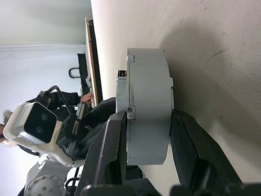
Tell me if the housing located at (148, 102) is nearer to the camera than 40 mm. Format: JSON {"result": false}
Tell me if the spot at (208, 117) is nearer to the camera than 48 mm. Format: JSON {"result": false}
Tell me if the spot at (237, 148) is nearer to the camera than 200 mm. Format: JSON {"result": true}
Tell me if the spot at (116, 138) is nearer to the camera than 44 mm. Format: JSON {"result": false}
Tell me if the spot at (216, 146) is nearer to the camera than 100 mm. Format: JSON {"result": true}
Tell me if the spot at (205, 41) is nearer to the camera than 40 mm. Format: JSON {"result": false}
